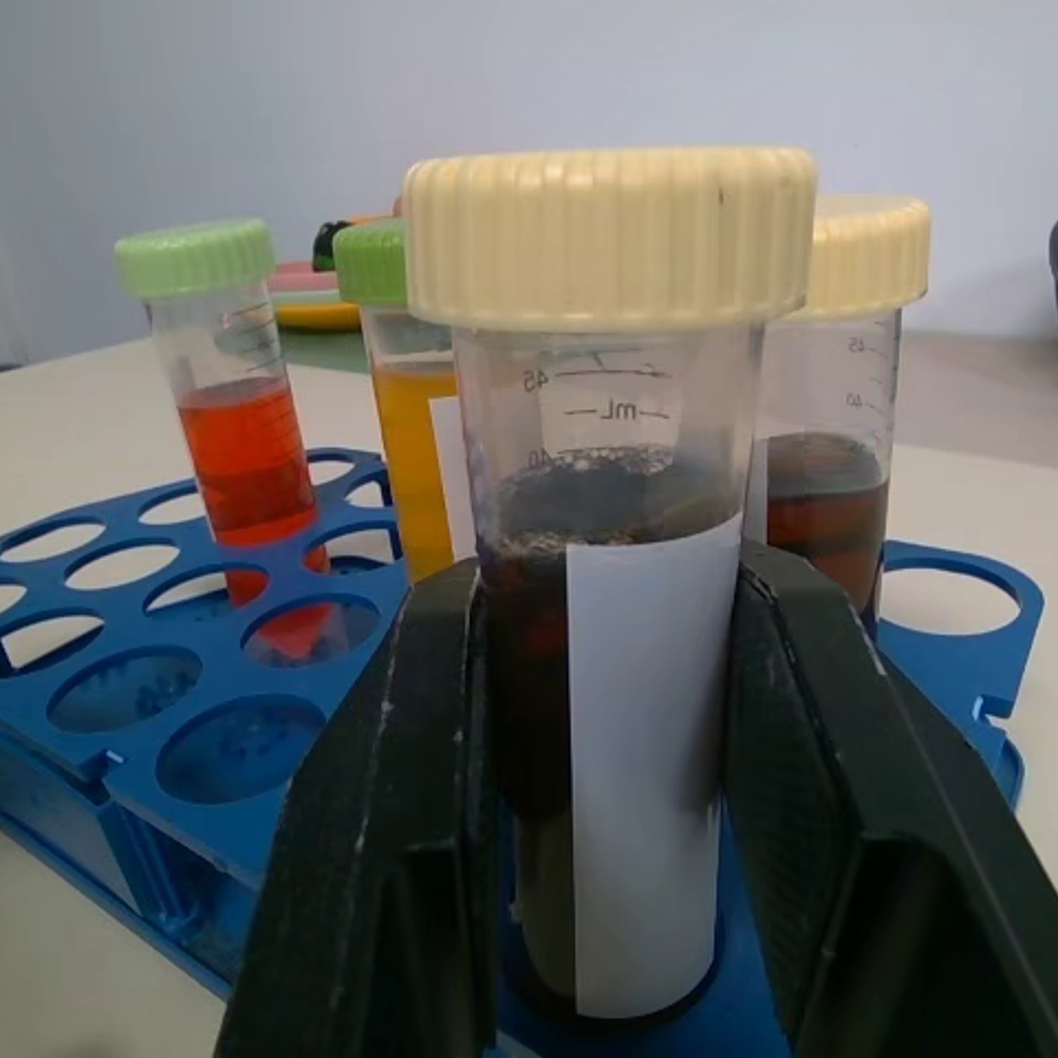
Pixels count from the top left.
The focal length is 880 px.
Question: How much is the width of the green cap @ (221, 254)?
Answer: Approximately 16 mm

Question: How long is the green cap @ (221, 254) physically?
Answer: Approximately 34 mm

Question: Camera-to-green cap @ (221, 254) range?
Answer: Approximately 200 mm

